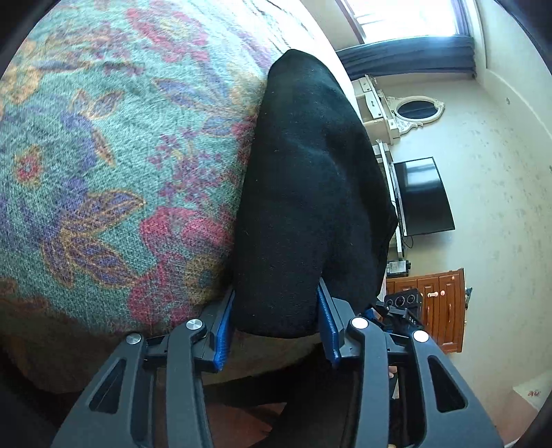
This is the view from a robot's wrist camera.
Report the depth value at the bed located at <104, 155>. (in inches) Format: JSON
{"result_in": 2.3}
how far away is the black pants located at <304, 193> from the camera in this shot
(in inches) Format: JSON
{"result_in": 4.4}
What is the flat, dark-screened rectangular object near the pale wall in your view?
It is a television.
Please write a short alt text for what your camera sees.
A robot gripper at a dark folded garment on a floral-patterned bed in a bedroom.
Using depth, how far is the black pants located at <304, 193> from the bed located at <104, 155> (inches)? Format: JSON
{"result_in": 3.9}
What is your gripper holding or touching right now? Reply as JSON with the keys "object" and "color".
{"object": "folded cloth or garment", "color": "black"}
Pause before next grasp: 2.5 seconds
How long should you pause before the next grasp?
2.5 seconds
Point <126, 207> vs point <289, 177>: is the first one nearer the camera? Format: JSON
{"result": true}
